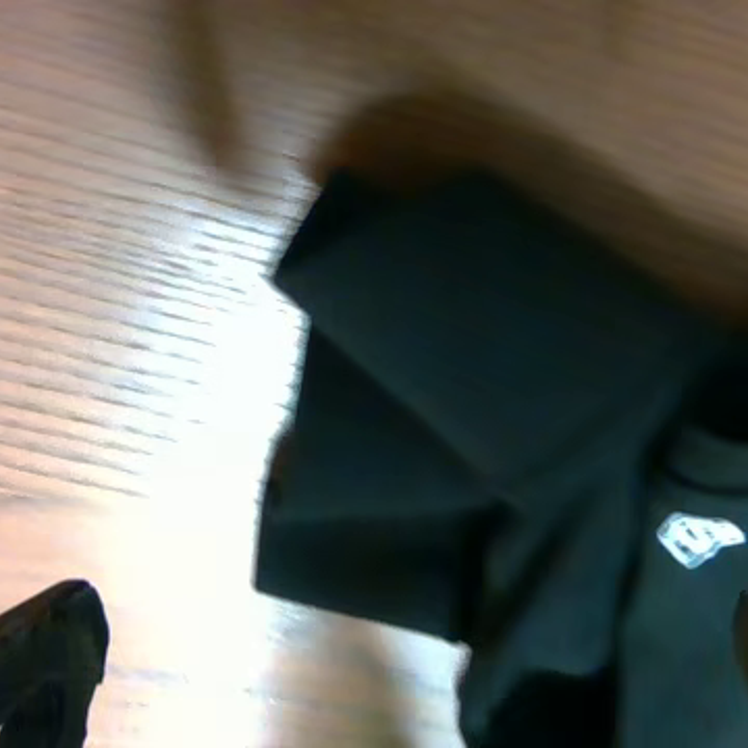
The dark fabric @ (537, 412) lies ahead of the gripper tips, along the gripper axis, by 53 mm.
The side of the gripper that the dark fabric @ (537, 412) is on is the right.
